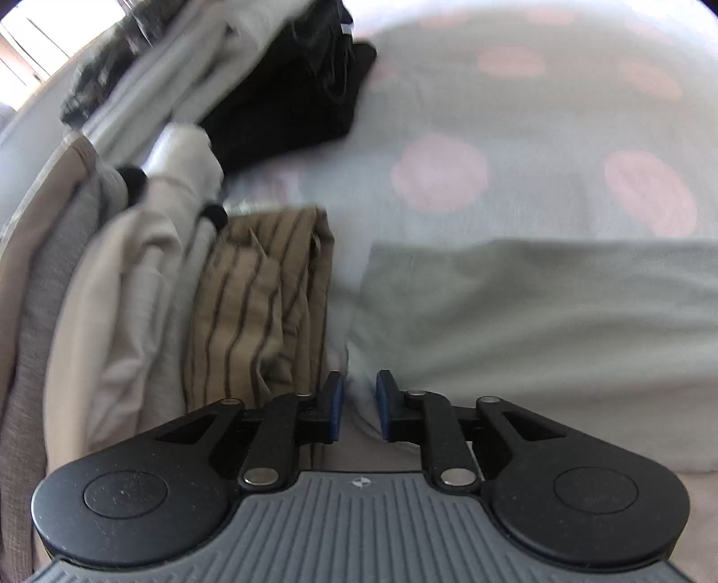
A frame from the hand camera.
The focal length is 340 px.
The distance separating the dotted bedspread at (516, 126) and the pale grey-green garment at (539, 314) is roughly 6.0 inches.
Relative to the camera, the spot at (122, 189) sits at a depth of 5.1 inches.
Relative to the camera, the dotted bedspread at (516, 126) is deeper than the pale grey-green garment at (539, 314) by 2.2 inches.
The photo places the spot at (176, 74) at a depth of 6.8 inches.
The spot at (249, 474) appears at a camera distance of 2.4 inches.
